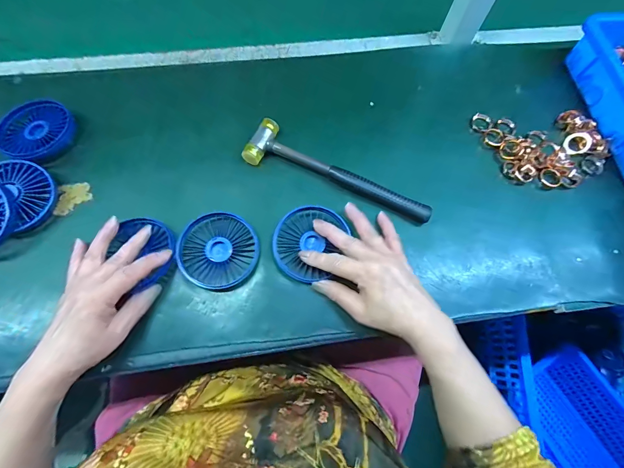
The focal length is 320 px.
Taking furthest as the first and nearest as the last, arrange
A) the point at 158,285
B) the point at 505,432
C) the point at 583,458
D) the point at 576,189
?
the point at 583,458
the point at 576,189
the point at 158,285
the point at 505,432

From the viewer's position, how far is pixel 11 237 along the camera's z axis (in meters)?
0.348

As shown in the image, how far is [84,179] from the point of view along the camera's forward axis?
0.398 metres

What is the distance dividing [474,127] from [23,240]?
22.68 inches

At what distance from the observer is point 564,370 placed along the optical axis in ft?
2.697

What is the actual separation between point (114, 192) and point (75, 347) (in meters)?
0.189

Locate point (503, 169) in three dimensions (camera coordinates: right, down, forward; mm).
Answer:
(253, -86, 420)

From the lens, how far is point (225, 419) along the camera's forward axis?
0.257m

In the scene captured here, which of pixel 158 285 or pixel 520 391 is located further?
pixel 520 391

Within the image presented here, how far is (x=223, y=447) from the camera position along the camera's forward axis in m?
0.231

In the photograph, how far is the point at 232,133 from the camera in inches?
17.38

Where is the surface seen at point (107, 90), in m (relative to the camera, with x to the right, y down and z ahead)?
(-0.289, -0.203, 0.447)

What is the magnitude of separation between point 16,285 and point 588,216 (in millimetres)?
675

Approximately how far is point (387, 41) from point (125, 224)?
1.518 feet

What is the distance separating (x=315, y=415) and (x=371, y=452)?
48 mm

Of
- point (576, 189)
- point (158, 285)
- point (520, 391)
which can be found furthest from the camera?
point (520, 391)

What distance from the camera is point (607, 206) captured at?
1.308 ft

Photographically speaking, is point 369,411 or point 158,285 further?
point 369,411

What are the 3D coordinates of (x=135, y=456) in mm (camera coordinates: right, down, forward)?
(-124, 156, 223)

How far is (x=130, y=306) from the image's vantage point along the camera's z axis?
321 mm

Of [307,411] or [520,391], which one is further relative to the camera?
[520,391]

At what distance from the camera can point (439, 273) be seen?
1.224 ft

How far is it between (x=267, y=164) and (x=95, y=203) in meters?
0.212
